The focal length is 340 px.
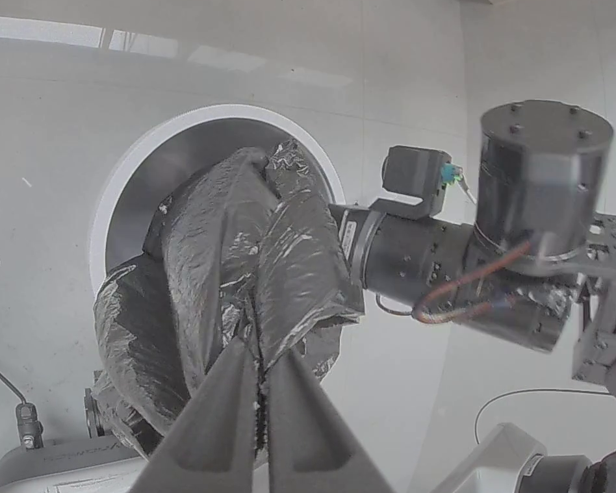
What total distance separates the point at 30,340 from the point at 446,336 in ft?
3.578

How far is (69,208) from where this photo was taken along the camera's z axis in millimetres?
371

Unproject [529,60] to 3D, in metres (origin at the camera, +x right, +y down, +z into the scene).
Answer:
(0.627, -0.461, 0.748)

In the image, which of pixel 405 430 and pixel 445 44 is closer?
pixel 445 44

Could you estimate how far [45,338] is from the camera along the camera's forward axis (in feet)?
1.260

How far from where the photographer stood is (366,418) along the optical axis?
0.905 metres

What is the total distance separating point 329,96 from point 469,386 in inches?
38.86

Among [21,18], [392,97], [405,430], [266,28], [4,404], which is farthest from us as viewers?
[405,430]

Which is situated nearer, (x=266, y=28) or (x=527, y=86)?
(x=266, y=28)

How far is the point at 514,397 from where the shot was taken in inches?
36.50

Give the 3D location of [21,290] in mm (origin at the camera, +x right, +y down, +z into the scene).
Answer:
(-368, 78, 353)

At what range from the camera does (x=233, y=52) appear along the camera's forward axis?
1.512ft

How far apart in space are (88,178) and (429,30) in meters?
0.887

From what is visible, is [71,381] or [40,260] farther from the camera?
[71,381]

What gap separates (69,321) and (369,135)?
0.640 meters

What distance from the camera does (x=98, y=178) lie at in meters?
0.386

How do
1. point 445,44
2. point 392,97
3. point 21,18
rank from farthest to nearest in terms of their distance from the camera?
1. point 445,44
2. point 392,97
3. point 21,18

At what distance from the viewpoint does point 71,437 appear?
0.433 metres

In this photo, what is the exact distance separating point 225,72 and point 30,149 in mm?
308

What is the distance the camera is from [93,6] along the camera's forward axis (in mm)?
317

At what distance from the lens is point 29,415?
0.307 metres

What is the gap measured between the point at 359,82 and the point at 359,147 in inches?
5.34

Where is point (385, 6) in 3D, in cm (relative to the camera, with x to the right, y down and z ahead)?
(20.1, -54.1, 65.0)
